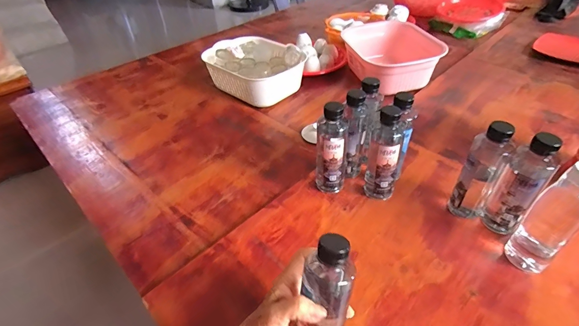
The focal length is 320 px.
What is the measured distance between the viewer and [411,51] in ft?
3.19

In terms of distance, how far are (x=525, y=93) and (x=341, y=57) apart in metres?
0.53

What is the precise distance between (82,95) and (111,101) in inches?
4.77

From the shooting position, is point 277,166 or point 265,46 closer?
point 277,166

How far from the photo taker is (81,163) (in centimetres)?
73.9

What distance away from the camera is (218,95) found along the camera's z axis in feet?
3.10

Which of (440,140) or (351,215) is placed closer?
(351,215)

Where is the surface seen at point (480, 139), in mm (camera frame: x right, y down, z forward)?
(292, -36, 489)

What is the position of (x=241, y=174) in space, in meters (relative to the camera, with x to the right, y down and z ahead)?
(-0.103, 0.024, 0.682)

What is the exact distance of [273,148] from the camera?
2.436 feet

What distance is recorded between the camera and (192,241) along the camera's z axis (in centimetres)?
55.2

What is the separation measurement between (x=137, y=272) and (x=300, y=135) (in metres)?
0.46

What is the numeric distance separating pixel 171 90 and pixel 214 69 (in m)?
0.16

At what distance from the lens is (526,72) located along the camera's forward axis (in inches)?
36.78

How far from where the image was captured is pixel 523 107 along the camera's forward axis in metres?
0.80

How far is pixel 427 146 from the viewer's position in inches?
27.23

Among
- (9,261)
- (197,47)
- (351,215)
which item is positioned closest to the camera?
(351,215)

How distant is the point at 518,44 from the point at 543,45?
7.8 cm

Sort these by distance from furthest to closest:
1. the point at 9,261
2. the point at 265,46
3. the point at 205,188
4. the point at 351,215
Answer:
the point at 9,261, the point at 265,46, the point at 205,188, the point at 351,215

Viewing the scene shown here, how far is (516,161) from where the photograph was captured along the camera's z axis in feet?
1.56

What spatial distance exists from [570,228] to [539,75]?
2.289 ft

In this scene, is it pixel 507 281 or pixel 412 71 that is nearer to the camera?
pixel 507 281

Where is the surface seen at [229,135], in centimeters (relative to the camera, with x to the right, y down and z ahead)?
(-14.7, -6.7, 79.0)
